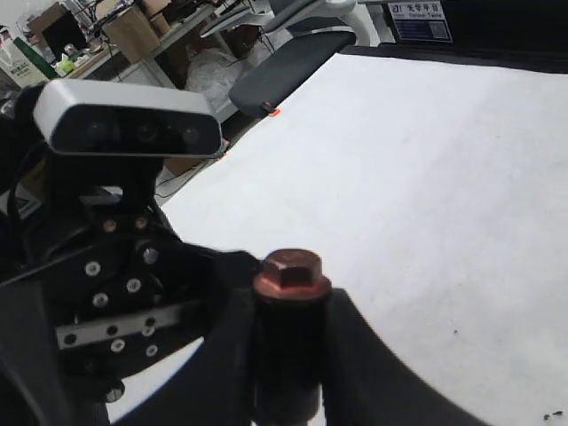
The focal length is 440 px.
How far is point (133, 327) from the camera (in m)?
0.155
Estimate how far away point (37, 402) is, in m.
0.114
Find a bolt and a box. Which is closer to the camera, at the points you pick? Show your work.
Bolt: at (290, 275), depth ≈ 10.2 cm
Box: at (130, 31), depth ≈ 192.5 cm
Comparison: 10.2 < 192.5
Closer to the camera: bolt
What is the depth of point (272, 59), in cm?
174.4
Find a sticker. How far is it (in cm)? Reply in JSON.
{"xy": [419, 21], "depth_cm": 68.2}
